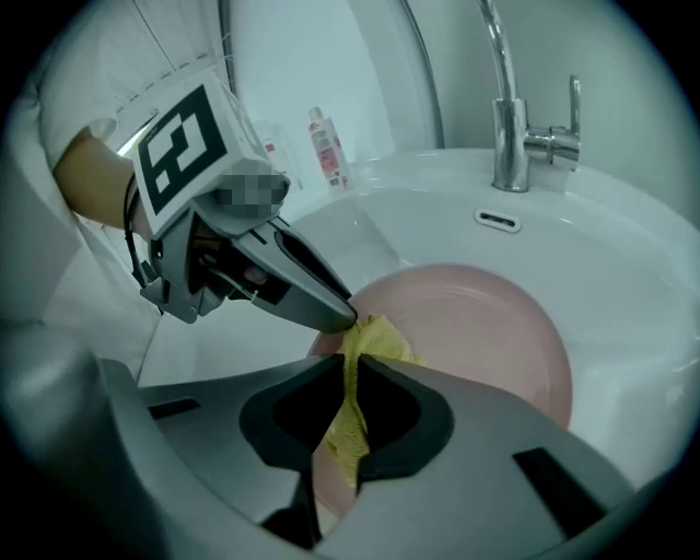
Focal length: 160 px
The distance from the camera to the point at x=318, y=138 is 12.6 inches.
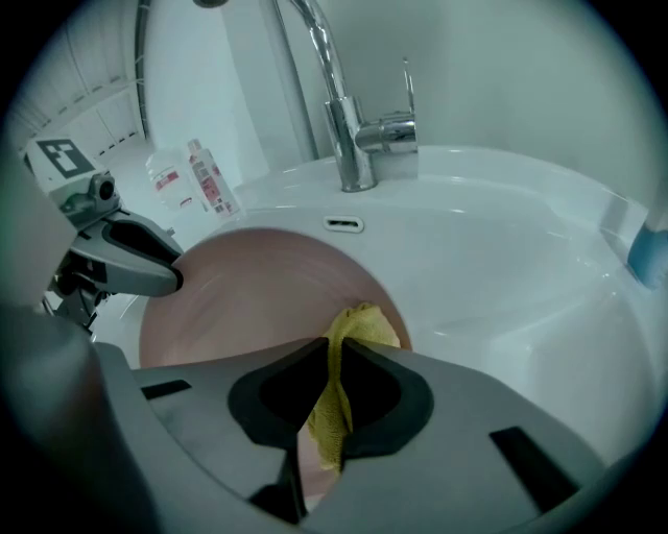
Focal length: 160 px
The distance from the camera to the yellow cloth at pixel x=355, y=336 is 4.3 inches.
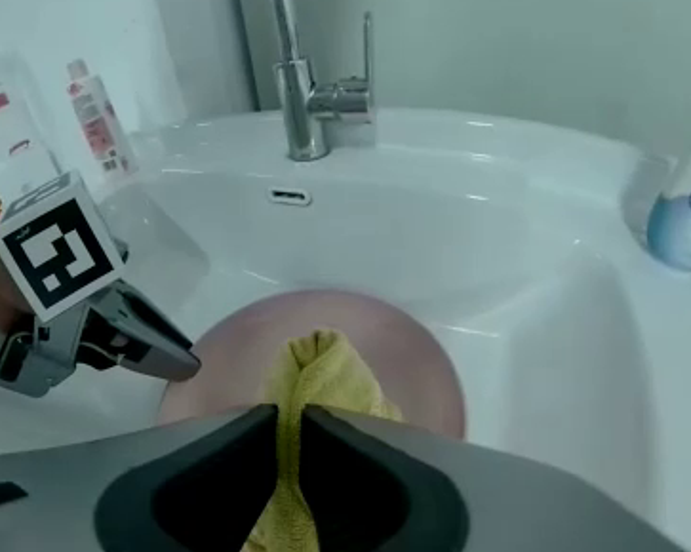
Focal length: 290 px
The distance from the camera to the crumpled yellow cloth at pixel x=316, y=362 is 4.9 inches.
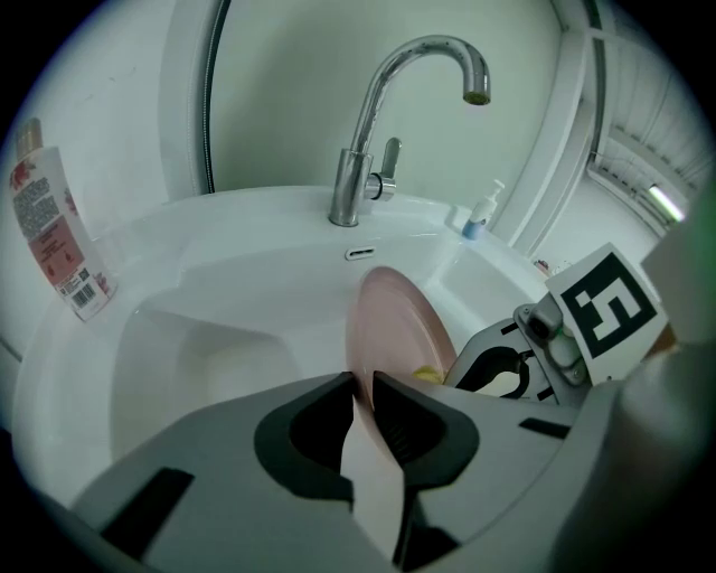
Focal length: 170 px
The distance from the camera to the point at x=332, y=191 is 10.0 inches.
